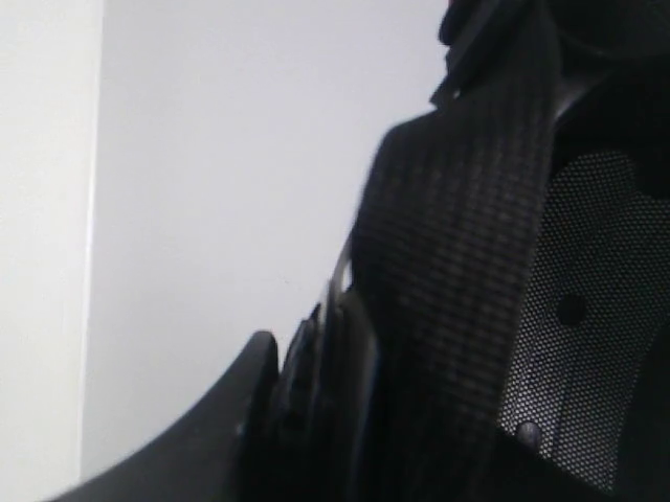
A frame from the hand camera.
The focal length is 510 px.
Operator: Camera distance of the point at 629,410? Spell it out.
Robot: one hundred eighty-three millimetres
Operator: How far from the camera would you say the point at 474,445 is? Spell it out.
Robot: seventy millimetres
Operator: Distance of the point at 257,417 relative to the point at 474,445? Spell it out.
Robot: thirty-three millimetres
